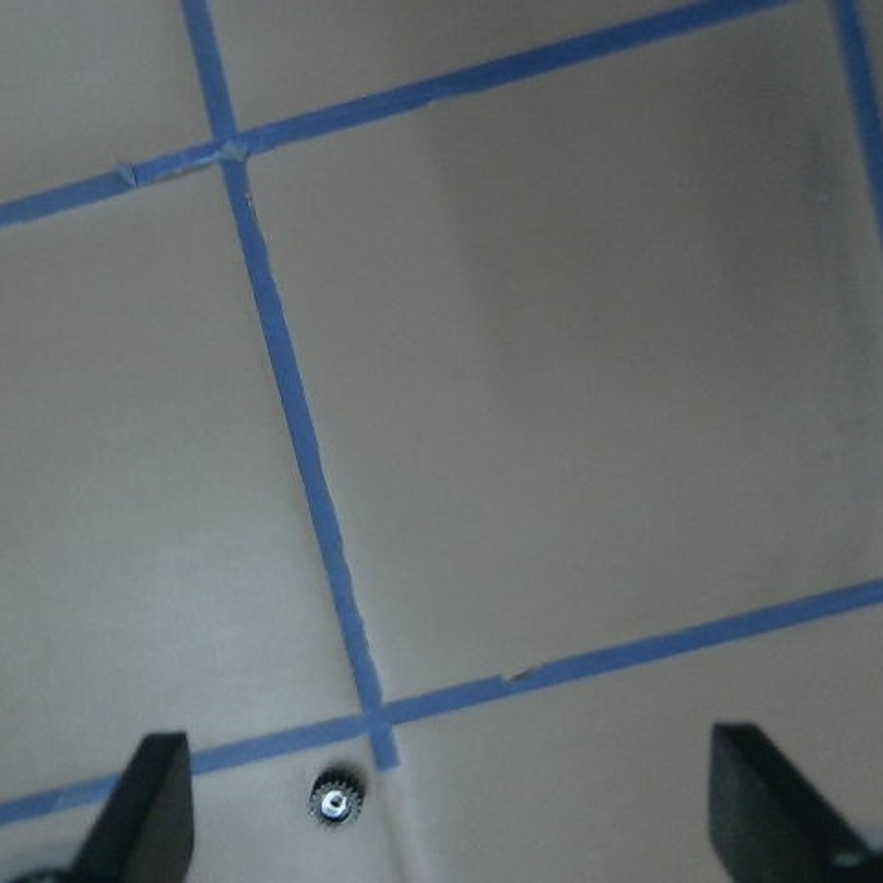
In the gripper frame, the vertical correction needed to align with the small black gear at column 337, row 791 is 10.9 cm down.
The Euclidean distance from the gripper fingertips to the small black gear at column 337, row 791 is 22.0 cm.
